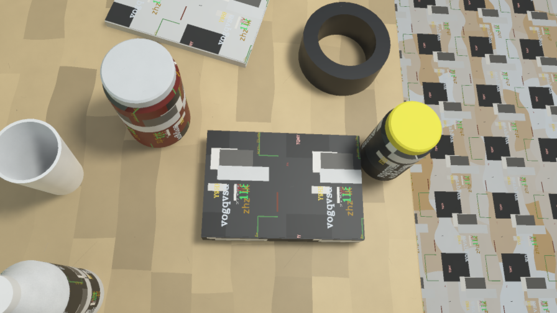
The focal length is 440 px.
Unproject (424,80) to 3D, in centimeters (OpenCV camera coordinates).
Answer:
(44.8, -23.3, 135.0)

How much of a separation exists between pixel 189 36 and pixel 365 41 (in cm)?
23.8

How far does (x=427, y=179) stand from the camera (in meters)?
1.253

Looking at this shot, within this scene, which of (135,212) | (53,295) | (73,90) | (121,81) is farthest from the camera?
(73,90)

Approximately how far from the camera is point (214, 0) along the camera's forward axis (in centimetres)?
60.7

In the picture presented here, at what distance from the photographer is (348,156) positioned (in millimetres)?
541

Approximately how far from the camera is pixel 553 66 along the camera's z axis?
4.616ft

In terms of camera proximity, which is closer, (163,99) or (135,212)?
(163,99)

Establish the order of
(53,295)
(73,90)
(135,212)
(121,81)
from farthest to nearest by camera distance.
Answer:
(73,90) → (135,212) → (121,81) → (53,295)

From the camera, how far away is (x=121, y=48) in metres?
0.439

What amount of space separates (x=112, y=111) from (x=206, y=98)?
120mm

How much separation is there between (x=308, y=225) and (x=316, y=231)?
1.2 cm

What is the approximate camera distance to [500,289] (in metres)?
1.177

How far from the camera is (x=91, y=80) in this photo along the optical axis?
56.9cm

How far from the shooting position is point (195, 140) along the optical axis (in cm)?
55.8

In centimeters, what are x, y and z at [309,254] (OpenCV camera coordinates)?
(3.7, 11.8, 52.7)

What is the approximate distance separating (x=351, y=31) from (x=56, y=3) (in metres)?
0.405

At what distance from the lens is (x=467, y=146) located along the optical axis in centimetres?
129.5

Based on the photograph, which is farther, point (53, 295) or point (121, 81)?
point (121, 81)

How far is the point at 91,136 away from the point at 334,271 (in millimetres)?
341

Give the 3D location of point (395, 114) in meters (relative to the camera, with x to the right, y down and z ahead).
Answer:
(0.122, -0.044, 0.462)

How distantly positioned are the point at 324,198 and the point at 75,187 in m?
0.294
